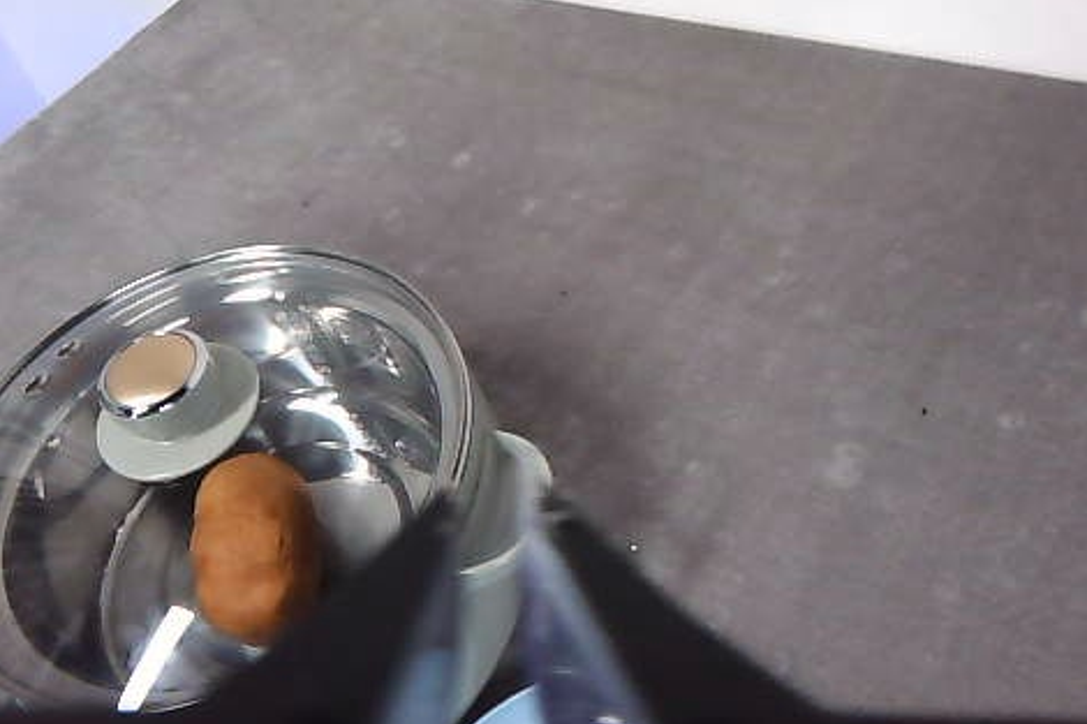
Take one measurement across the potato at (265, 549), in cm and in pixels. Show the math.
Actual size ≈ 5.9 cm
Edges: (190, 549), (322, 549)
Size in pixels = 322 − 190 = 132 px
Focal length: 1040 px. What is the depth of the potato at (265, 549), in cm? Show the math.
Distance from the camera = focal length × actual size / size in pixels = 1040 × 5.9 / 132 = 46.5 cm
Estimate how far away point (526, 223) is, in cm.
72.3
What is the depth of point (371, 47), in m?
0.92
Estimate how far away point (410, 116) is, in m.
0.83
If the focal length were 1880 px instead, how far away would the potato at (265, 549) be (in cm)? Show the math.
Distance from the camera = focal length × actual size / size in pixels = 1880 × 5.9 / 132 = 84.0 cm
